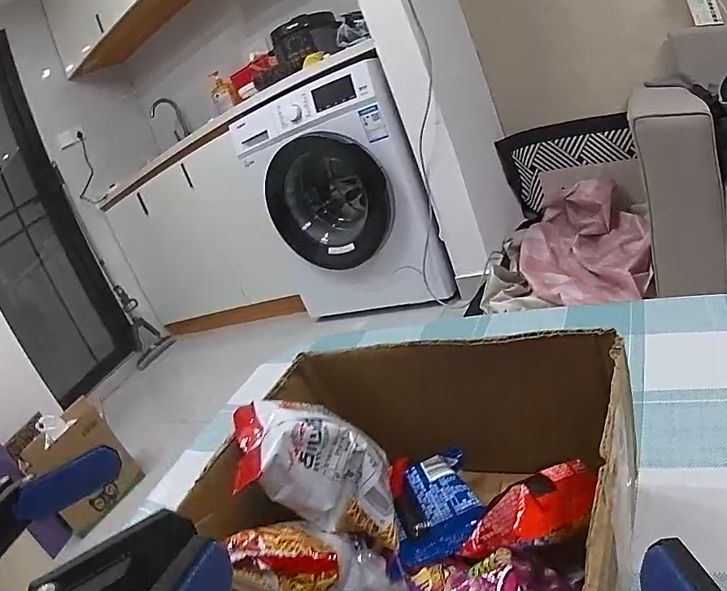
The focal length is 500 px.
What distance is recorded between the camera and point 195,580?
8.5cm

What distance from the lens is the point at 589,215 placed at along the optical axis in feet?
5.579

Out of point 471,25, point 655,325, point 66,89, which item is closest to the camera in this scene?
point 655,325

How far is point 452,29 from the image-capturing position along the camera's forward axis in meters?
1.581

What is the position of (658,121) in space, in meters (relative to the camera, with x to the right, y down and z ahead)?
(0.605, -0.413, 0.904)

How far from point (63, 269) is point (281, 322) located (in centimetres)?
132.5

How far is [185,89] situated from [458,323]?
2.565 meters

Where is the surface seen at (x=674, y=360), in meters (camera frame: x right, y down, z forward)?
(0.234, 0.040, 0.325)

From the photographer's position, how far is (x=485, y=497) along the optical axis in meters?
0.270

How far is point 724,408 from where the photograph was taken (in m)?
0.260

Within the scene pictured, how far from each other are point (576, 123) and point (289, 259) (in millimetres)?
1216

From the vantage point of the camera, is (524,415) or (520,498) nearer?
(520,498)

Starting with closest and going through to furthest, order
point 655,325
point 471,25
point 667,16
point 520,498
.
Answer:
point 520,498, point 655,325, point 667,16, point 471,25

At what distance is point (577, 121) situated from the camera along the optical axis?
1680mm

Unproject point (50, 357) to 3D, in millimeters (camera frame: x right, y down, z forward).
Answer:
(-1674, 223, 2277)

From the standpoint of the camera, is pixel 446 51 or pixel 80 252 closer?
pixel 446 51

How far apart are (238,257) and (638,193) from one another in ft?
5.426

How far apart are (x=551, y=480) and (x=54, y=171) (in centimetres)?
291.0

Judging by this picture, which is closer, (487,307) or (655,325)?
(655,325)

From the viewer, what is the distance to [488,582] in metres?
0.162

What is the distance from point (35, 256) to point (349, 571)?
107.66 inches

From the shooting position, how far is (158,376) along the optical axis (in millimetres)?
2317

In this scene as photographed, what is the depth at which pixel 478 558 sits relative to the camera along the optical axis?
7.83 inches
